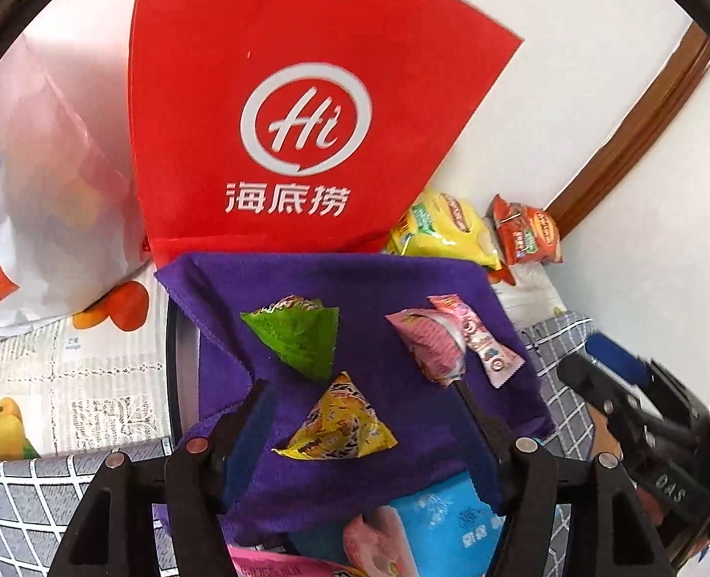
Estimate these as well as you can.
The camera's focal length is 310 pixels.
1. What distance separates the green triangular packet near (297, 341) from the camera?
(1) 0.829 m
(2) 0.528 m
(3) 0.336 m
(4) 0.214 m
4
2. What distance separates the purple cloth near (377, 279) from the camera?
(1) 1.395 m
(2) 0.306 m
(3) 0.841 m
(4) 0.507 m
2
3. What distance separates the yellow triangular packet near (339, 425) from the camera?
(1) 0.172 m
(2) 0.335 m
1
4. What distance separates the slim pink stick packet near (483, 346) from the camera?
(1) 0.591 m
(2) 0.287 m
2
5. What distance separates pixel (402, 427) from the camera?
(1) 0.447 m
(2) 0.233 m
2
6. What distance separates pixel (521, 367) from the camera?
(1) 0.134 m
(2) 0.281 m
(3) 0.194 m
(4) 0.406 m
2
